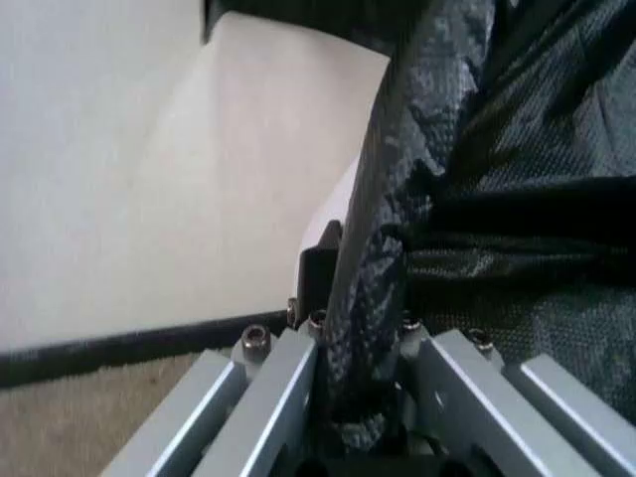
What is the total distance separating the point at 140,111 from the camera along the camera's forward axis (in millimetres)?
358

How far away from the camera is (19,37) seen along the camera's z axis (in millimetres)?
296

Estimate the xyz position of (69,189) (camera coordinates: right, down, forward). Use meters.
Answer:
(-0.288, -0.042, 0.373)

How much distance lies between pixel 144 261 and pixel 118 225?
55 millimetres

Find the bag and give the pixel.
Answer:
(378, 299)

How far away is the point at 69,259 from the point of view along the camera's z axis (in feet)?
1.35

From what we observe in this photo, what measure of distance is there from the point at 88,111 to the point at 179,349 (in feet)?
1.03

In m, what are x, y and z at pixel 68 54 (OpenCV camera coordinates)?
(-0.243, -0.135, 0.313)

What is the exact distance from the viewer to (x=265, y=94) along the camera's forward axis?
0.39m

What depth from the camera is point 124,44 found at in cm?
32.3

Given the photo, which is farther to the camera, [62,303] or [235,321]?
[235,321]

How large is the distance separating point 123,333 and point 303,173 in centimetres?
33.8

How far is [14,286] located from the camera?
1.337ft

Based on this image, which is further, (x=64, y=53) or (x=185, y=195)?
(x=185, y=195)

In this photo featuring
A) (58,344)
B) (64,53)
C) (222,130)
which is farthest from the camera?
(58,344)

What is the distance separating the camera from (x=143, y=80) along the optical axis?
34.4 centimetres

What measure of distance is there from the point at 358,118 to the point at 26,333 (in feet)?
1.69

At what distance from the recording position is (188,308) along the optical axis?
20.23 inches
